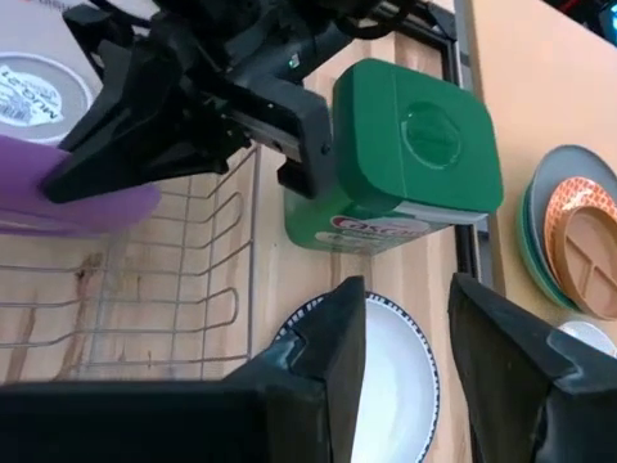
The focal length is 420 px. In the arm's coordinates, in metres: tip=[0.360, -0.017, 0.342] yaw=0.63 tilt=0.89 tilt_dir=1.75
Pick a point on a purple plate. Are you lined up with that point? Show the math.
Purple plate: pixel (3, 165)
Where the gripper would land if it went straight down: (204, 382)
Error right in the picture ≈ -0.127 m
Error up in the picture ≈ 0.070 m
Picture right, in the arm's axes = (cos(yaw), sin(yaw)) = (cos(0.63), sin(0.63)) = (0.808, 0.589)
Picture up, in the arm's axes = (-sin(yaw), cos(yaw)) = (-0.589, 0.808)
Move = error right × picture right + error up × picture up = -0.127 × (0.808, 0.589) + 0.070 × (-0.589, 0.808) = (-0.144, -0.018) m
Goal = tip + move = (0.360, -0.017) + (-0.144, -0.018) = (0.216, -0.035) m
Distance to move = √((-0.144)² + (-0.018)²) = 0.145 m
Lined up (within 0.02 m)? 0.145 ≥ 0.02, so no
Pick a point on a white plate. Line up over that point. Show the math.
White plate: pixel (397, 417)
Where the gripper would land if it went straight down: (204, 382)
Error right in the picture ≈ 0.212 m
Error up in the picture ≈ -0.031 m
Picture right, in the arm's axes = (cos(yaw), sin(yaw)) = (cos(0.63), sin(0.63)) = (0.808, 0.589)
Picture up, in the arm's axes = (-sin(yaw), cos(yaw)) = (-0.589, 0.808)
Move = error right × picture right + error up × picture up = 0.212 × (0.808, 0.589) + (-0.031) × (-0.589, 0.808) = (0.190, 0.100) m
Goal = tip + move = (0.360, -0.017) + (0.190, 0.100) = (0.550, 0.083) m
Distance to move = √(0.190² + 0.100²) = 0.215 m
Lined up already (within 0.02 m)? 0.215 ≥ 0.02, so no
